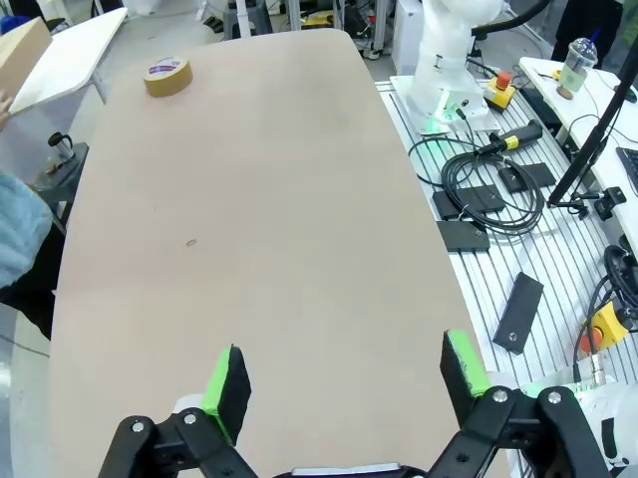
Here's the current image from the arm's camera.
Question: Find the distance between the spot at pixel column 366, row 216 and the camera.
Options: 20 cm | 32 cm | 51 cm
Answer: 51 cm

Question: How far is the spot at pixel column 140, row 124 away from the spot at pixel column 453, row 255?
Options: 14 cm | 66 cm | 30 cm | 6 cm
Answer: 66 cm

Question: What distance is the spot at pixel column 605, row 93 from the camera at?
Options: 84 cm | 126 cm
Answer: 84 cm

